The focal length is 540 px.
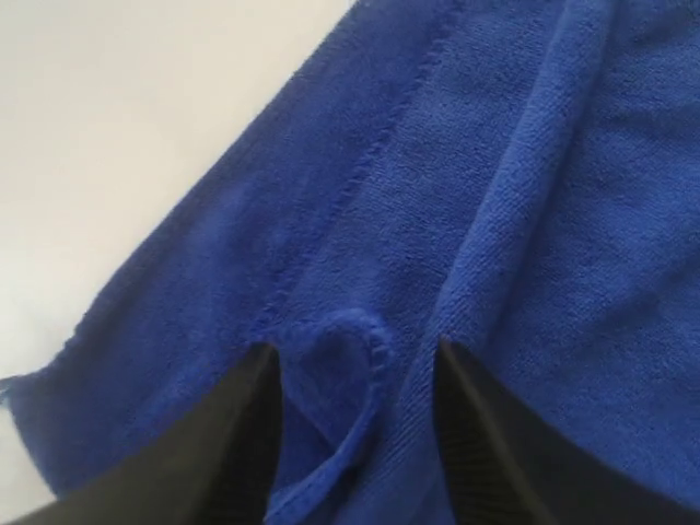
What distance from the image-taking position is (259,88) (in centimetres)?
19.4

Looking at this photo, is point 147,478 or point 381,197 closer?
point 147,478

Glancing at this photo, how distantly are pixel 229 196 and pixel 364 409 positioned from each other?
0.09 meters

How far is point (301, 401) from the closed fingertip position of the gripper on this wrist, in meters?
0.06

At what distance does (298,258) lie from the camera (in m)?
0.18

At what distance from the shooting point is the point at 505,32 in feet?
0.59

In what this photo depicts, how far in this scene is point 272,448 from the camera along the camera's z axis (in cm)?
10.9

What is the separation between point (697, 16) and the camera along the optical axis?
0.17 m

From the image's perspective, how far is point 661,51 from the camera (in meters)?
0.17

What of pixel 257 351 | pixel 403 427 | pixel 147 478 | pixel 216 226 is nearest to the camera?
pixel 147 478

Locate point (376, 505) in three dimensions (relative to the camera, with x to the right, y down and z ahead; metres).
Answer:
(0.008, 0.075, 0.152)

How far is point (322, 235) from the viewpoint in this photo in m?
0.18

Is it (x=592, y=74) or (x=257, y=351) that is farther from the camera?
(x=592, y=74)

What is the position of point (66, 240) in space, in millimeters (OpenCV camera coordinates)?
(-103, 1, 199)

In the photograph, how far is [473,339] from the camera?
0.15 m

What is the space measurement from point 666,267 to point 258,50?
15.4 centimetres

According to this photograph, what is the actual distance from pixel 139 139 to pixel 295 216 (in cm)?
6.6

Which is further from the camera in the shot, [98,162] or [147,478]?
[98,162]

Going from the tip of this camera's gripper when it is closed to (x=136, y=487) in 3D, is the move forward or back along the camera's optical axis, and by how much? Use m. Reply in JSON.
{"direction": "back", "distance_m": 0.052}

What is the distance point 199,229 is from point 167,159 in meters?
0.03

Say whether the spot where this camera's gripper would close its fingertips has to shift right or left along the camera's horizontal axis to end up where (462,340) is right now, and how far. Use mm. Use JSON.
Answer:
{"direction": "right", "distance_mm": 30}

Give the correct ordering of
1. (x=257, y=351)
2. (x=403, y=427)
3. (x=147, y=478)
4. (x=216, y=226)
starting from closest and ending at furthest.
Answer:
(x=147, y=478), (x=257, y=351), (x=403, y=427), (x=216, y=226)

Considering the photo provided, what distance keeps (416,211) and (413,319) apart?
36 millimetres

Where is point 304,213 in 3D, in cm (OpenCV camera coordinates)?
(-1.5, -0.8, 18.5)

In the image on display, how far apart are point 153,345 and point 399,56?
0.13m

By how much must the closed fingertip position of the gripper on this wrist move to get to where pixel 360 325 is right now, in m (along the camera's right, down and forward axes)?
(0.002, -0.004, 0.050)

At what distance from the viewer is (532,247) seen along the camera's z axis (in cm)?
17.4
